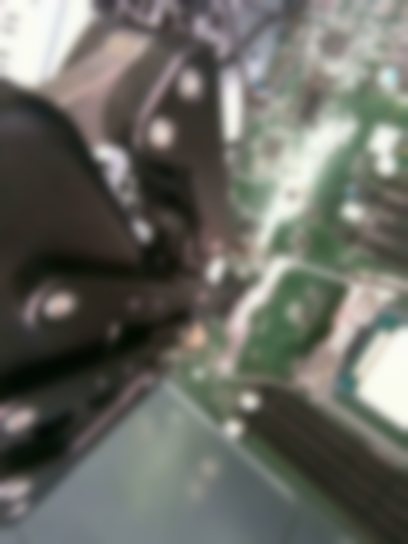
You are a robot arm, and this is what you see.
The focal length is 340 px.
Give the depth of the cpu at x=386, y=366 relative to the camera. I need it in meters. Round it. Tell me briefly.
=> Around 0.16 m.
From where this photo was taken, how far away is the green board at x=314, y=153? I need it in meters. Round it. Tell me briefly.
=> 0.18 m.
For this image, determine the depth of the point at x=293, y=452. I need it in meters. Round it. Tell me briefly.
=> I'd say 0.19 m.
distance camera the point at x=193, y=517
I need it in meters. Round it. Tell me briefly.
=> It's 0.15 m away.
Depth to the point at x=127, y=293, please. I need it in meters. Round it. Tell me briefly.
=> It's about 0.08 m away.
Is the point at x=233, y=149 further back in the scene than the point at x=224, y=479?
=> Yes
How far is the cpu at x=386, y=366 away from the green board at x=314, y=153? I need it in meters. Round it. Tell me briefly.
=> Roughly 0.11 m.
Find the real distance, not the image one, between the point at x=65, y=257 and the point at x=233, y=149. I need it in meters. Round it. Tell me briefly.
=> roughly 0.18 m
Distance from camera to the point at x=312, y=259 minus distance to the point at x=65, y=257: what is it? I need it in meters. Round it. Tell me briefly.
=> Around 0.12 m deeper.
